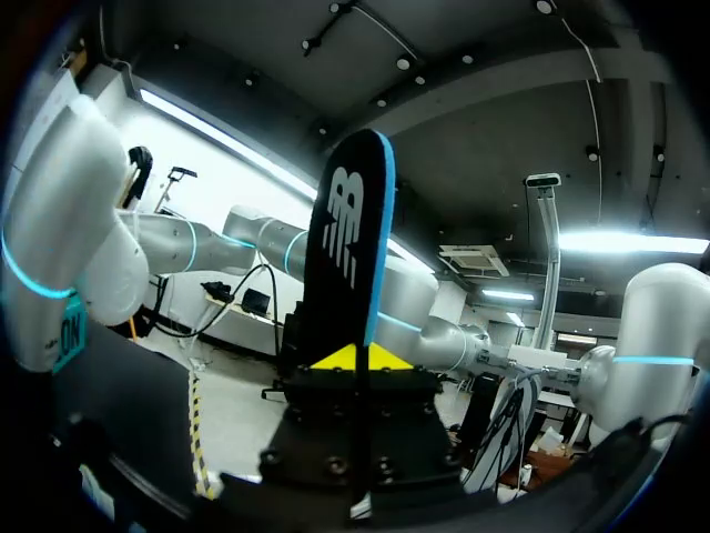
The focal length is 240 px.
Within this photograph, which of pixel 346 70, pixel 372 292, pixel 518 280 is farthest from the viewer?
pixel 518 280

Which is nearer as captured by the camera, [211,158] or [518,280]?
[211,158]

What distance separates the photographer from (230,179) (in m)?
2.627

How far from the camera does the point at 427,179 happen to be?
3056mm

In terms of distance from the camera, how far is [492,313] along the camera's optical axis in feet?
16.741

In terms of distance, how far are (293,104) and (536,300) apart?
5.610 m

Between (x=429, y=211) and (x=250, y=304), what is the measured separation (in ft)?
10.158

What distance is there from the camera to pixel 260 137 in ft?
8.146

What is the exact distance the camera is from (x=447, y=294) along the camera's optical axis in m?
4.804

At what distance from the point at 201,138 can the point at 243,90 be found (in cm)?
85.9

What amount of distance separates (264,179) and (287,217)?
64.2cm

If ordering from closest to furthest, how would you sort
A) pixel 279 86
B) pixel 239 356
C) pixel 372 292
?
pixel 372 292, pixel 279 86, pixel 239 356

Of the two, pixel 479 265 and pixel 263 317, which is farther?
pixel 479 265

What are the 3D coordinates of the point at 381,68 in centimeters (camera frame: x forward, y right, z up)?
(163.1, 20.6, 181.7)

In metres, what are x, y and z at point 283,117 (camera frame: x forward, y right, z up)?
(2.582, -1.014, 1.939)

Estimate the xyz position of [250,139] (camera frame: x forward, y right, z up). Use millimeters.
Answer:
(2402, -1360, 1530)

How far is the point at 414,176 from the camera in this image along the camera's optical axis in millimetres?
3112

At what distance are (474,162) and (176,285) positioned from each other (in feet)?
12.794

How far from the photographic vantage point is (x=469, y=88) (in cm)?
115.4

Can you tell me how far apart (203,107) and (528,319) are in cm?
722.6

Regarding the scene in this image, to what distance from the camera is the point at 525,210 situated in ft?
8.471

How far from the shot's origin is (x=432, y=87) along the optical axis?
134.9 centimetres
